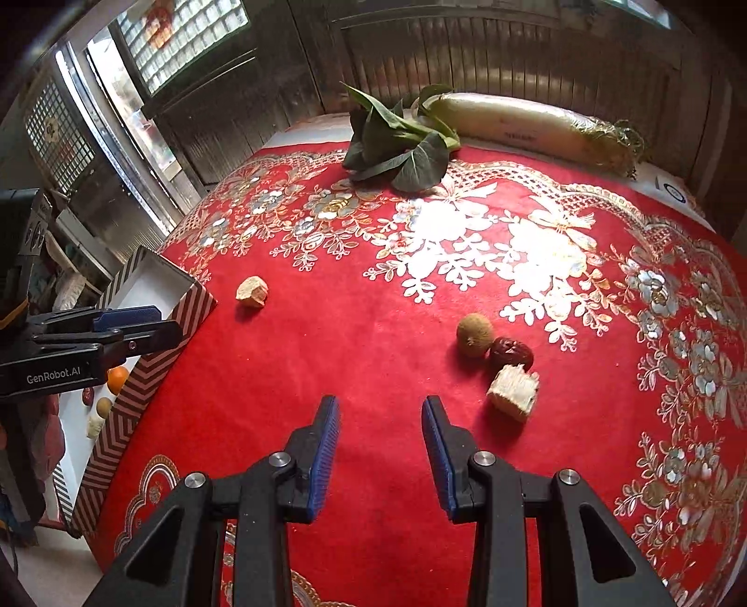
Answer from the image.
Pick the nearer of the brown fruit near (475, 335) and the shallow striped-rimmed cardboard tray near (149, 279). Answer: brown fruit
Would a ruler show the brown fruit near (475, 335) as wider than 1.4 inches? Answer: No.
